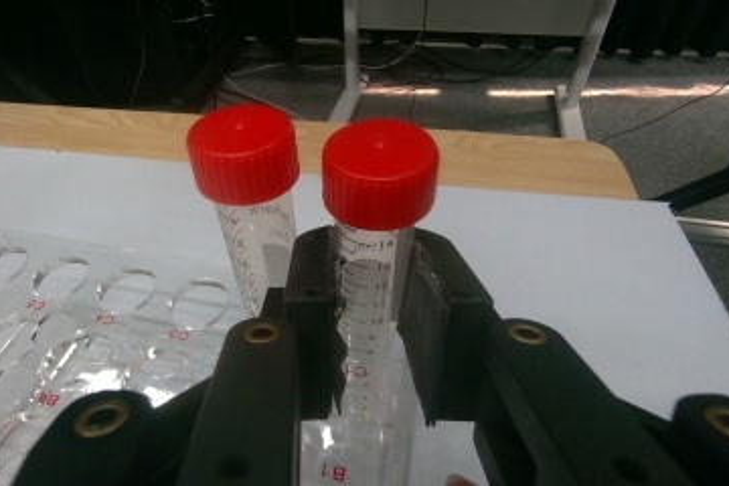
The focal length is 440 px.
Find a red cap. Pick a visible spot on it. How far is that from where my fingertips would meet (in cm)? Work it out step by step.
Where the fingertips would meet: at (359, 268), depth ≈ 11.2 cm
Red cap: at (241, 140), depth ≈ 8.0 cm
Ahead = object depth - fingertip depth = 8.0 - 11.2 = -3.2 cm
Right of the fingertips ≈ -2.4 cm
Down from the fingertips ≈ -2.5 cm
Total distance = √(ahead² + right² + down²) = √((-3.2)² + (-2.4)² + (-2.5)²) = 4.7 cm
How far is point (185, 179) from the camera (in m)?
0.290
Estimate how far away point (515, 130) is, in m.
1.430
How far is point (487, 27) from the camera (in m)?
1.406
